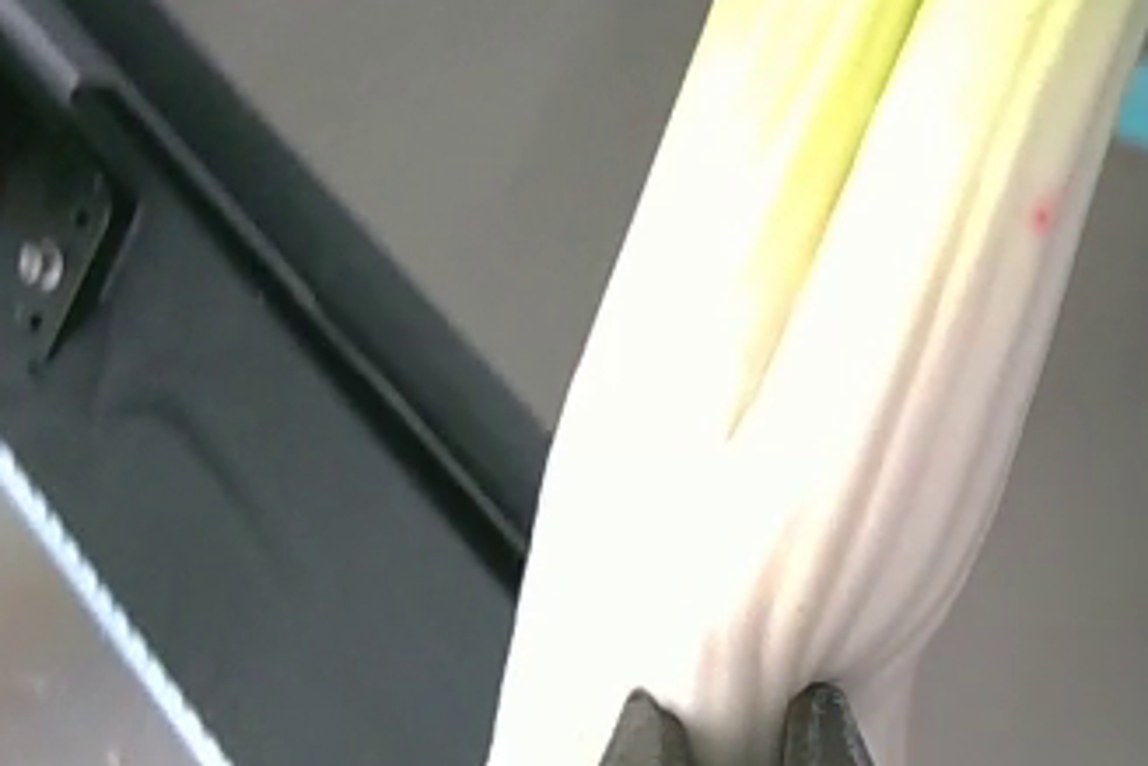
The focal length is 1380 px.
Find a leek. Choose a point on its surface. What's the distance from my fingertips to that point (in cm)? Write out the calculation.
Where the fingertips would meet: at (749, 712), depth ≈ 14.9 cm
Leek: at (820, 341), depth ≈ 13.4 cm
Ahead = object depth - fingertip depth = 13.4 - 14.9 = -1.5 cm
Right of the fingertips ≈ 0.7 cm
Down from the fingertips ≈ -3.8 cm
Total distance = √(ahead² + right² + down²) = √((-1.5)² + 0.7² + (-3.8)²) = 4.1 cm
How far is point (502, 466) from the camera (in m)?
0.364
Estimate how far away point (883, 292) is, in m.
0.133
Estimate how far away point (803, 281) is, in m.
0.139
